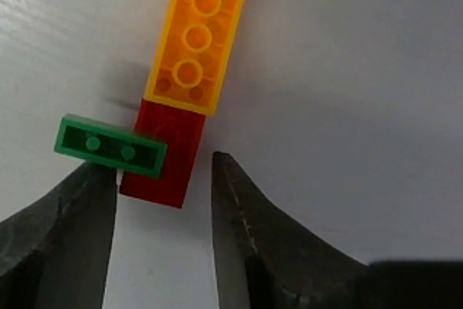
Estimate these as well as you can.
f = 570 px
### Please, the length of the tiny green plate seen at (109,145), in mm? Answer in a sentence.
The longest side of the tiny green plate seen at (109,145) is approximately 25mm.

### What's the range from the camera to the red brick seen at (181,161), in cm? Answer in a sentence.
The red brick seen at (181,161) appears at a camera distance of 13.7cm.

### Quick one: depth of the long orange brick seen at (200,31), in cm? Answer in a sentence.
Along the camera's viewing axis, the long orange brick seen at (200,31) is 12.8cm out.

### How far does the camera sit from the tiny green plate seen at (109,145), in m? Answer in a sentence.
From the viewpoint of this photo, the tiny green plate seen at (109,145) is 0.131m away.

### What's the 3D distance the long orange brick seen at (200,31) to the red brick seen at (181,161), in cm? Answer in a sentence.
Between the long orange brick seen at (200,31) and the red brick seen at (181,161), the distance is 3.2cm.

